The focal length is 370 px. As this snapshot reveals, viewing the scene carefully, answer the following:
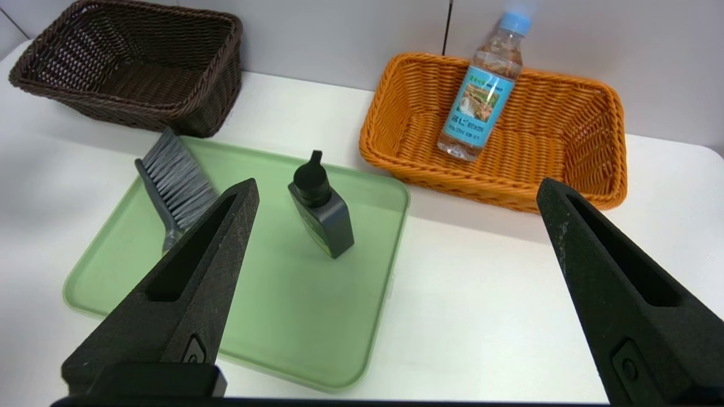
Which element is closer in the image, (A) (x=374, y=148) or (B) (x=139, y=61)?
(A) (x=374, y=148)

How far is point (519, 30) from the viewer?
0.42 meters

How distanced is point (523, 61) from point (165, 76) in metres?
0.57

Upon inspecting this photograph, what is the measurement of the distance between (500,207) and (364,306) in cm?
21.7

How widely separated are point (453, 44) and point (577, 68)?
159 mm

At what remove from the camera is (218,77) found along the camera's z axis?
506 mm

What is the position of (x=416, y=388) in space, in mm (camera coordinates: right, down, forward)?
(53, 187, 375)

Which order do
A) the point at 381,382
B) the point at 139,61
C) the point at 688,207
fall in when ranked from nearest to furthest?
the point at 381,382
the point at 688,207
the point at 139,61

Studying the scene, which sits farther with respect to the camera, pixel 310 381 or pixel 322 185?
pixel 310 381

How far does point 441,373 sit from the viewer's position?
0.38 metres

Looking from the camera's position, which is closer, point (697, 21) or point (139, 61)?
point (697, 21)

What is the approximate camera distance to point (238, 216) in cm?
10.2

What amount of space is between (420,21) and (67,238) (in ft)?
1.80

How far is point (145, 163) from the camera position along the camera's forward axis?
0.48 metres

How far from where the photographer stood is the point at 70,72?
1.882 feet

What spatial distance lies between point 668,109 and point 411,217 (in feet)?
1.21

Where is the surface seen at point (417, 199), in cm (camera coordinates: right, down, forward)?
(7.0, -0.9, 49.1)

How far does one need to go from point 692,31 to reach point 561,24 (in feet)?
0.43

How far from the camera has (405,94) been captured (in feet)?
1.74

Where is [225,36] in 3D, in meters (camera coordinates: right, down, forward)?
(-0.213, -0.260, 0.559)

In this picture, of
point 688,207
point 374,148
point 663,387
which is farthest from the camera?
point 688,207

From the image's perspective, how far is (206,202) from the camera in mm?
467

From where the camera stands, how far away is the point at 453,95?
0.52m
